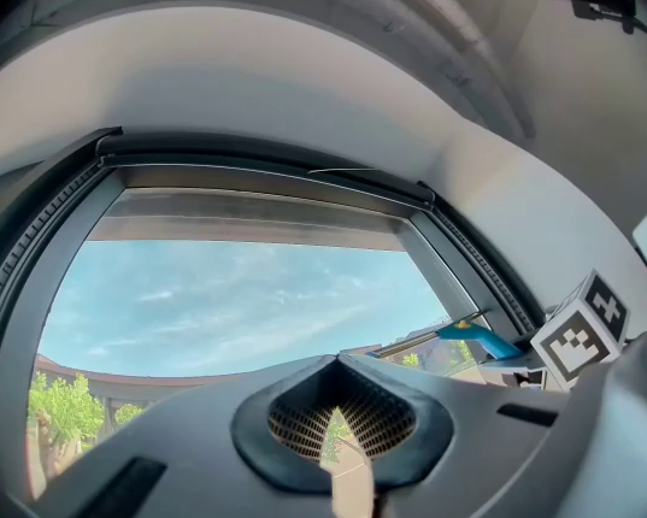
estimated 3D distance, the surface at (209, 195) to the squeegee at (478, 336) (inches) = 21.6
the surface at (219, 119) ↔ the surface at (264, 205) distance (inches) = 8.5
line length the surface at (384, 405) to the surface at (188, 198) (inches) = 17.8
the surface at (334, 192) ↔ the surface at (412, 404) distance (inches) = 16.3
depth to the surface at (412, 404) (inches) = 2.0
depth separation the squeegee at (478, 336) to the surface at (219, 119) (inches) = 4.3
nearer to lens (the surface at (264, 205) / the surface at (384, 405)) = surface at (384, 405)
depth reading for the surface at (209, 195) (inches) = 13.6
